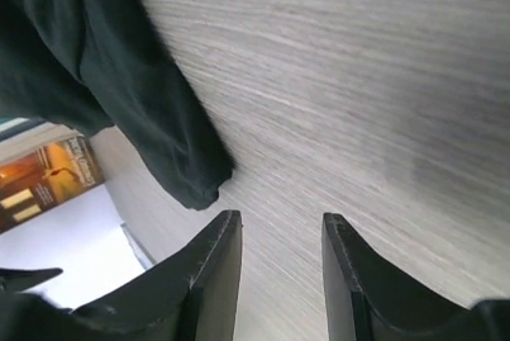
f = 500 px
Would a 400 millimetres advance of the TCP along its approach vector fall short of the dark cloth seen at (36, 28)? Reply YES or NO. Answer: NO.
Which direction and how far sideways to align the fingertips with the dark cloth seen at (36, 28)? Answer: It's 6.3 inches left.
